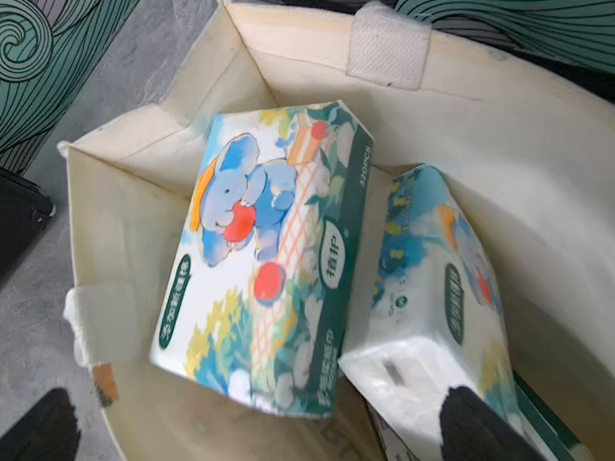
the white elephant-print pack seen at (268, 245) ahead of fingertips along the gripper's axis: 0.104 m
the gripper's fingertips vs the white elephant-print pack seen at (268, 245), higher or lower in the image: Lower
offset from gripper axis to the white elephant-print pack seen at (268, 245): Right by 0.008 m / down by 0.034 m
